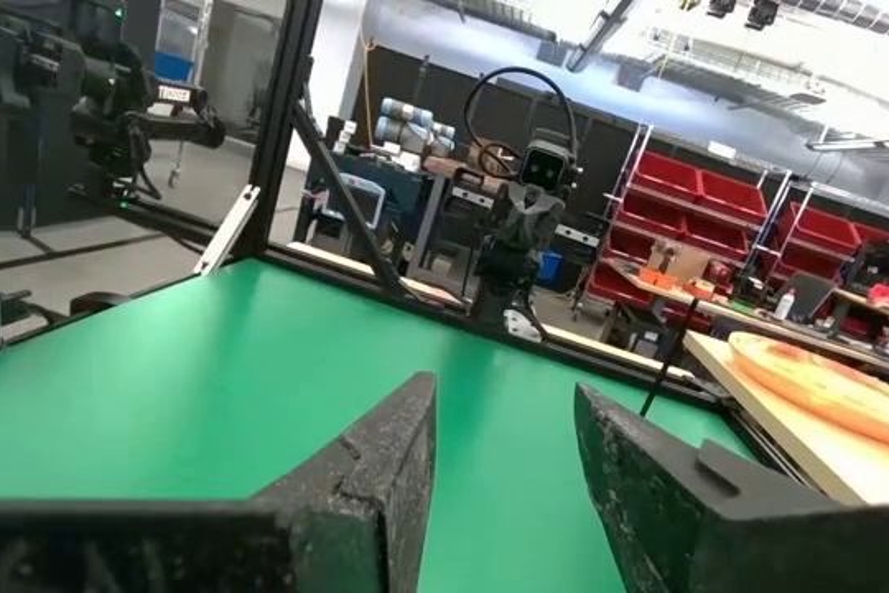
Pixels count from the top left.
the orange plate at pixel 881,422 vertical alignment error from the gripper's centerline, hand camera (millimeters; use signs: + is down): 134
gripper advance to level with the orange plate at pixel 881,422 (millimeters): 189
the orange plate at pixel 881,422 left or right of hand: right
